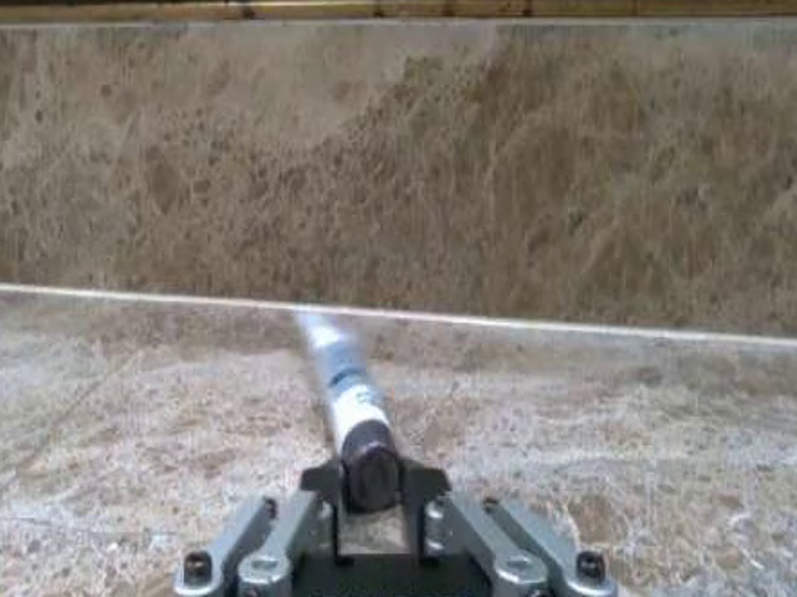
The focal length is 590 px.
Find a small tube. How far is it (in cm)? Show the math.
Pixel: (356, 408)
Edge pixels: (327, 415), (381, 400)
Size in pixels = √((381 - 327)² + (415 - 400)²) = 56 px
Actual size ≈ 2.2 cm
Depth = focal length × actual size / size in pixels = 590 × 2.2 / 56 = 23.2 cm
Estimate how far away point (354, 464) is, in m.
0.210
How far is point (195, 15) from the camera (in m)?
0.318
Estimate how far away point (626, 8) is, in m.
0.284
